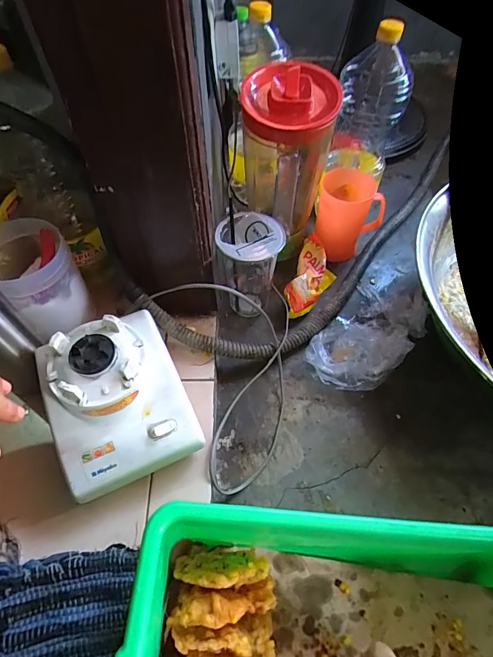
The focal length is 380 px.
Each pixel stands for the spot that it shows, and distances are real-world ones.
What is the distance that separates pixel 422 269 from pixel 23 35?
643 mm

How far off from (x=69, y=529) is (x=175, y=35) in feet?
1.570

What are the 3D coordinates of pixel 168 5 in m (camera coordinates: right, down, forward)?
(-0.050, -0.207, 0.242)

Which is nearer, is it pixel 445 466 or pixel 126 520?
pixel 126 520

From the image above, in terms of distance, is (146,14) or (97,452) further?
(97,452)

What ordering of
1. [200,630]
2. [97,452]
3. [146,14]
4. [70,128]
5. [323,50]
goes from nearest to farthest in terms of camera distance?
[146,14] → [200,630] → [97,452] → [70,128] → [323,50]

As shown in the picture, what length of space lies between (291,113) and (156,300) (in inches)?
11.44

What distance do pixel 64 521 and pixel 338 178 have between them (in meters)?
0.609

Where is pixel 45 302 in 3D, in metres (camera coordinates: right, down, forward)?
(-0.248, -0.032, 0.466)

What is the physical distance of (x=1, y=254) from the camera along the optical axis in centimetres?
48.8

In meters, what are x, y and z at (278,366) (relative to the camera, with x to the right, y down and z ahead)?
(0.048, 0.056, 0.555)

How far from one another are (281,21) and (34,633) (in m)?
1.230

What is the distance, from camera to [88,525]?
420 mm

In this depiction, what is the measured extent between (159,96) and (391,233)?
46.2 centimetres

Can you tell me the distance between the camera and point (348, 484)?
476mm

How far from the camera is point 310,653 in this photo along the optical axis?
1.213 ft

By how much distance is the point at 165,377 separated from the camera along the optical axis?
435mm

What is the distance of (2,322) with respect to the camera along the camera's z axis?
41.2 cm

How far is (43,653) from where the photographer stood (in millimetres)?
354

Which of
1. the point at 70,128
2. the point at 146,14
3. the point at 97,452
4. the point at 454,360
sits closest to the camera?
the point at 146,14

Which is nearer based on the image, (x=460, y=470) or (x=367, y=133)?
(x=460, y=470)

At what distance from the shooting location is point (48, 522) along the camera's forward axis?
0.418m

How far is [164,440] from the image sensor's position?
0.416m
